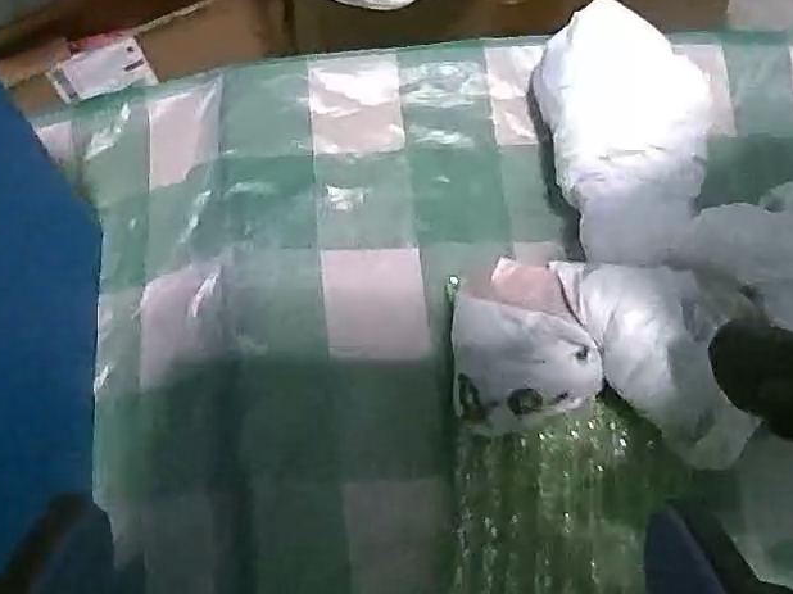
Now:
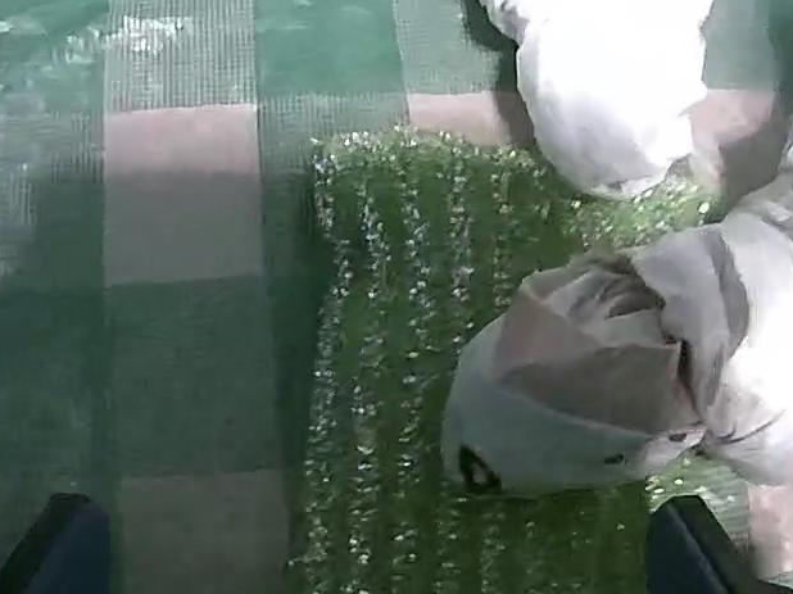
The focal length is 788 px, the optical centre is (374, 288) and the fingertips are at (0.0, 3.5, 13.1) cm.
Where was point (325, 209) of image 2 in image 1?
[464, 313]
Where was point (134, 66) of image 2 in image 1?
[336, 219]
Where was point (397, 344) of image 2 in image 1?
[515, 398]
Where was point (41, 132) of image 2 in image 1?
[279, 261]
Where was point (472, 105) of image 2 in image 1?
[552, 250]
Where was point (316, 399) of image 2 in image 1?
[463, 432]
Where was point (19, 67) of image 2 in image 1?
[260, 217]
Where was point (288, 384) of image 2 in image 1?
[447, 422]
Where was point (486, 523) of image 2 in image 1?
[567, 506]
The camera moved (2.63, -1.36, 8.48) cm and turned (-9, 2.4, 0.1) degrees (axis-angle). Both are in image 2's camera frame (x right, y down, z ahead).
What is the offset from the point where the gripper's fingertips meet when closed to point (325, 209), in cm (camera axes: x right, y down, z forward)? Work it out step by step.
Match in image 1: (464, 313)
Lens distortion: small
With the camera's turn undone = (464, 313) rotated by (9, -2.4, -0.1) degrees = (431, 189)
Shift in x = 431 − 325 = 106 px
Pixels from centre = 431 − 374 = 57 px
Depth = (focal length × move right − pixels from centre × move ahead) ÷ shift = (788 × 2.63 − 57 × 8.48) ÷ 106 = (2072.44 − 483.36) ÷ 106 = 1589.08 ÷ 106 = 15.0 cm
Right of the camera = (x − centre x) × depth ÷ focal length = (325 − 374) × 15.0 ÷ 788 = -0.9 cm
Down from the camera = (y − centre y) × depth ÷ focal length = (209 − 288) × 15.0 ÷ 788 = -1.5 cm
From the fingertips = (right, down, depth) − fingertips = (-0.9, -1.5, 15.0) − (0.0, 3.5, 13.1) = (-0.9, -5.0, 1.9) cm
Would closing now pinch that exact spot? no
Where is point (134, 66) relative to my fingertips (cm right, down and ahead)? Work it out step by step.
Match in image 1: (336, 219)
Lens distortion: too large to triangulate
Depth ≈ 14.7 cm
Right of the camera ≈ -4.8 cm
Down from the camera ≈ -4.4 cm
From the fingertips = (right, down, depth) − fingertips = (-4.8, -4.4, 14.7) − (0.0, 3.5, 13.1) = (-4.8, -7.9, 1.6) cm
Would closing now pinch that exact spot? no
